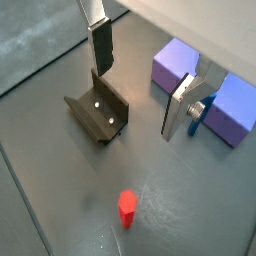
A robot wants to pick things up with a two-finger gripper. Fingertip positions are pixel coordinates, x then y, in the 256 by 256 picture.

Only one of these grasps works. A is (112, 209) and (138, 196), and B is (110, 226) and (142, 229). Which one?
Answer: A

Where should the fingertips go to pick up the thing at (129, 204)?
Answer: [[112, 207], [142, 210]]

